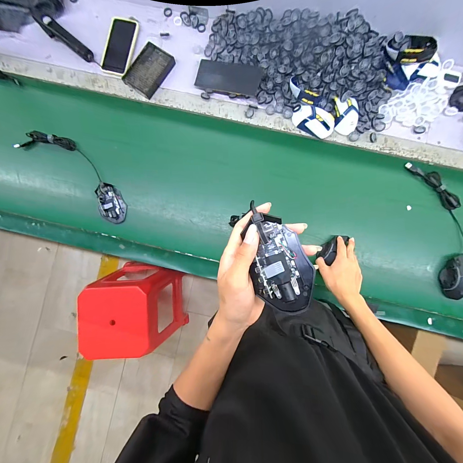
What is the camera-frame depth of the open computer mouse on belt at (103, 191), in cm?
60.2
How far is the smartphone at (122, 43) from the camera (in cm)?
62.8
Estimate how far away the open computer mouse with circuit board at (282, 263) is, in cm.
24.9
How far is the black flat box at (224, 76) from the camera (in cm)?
60.8
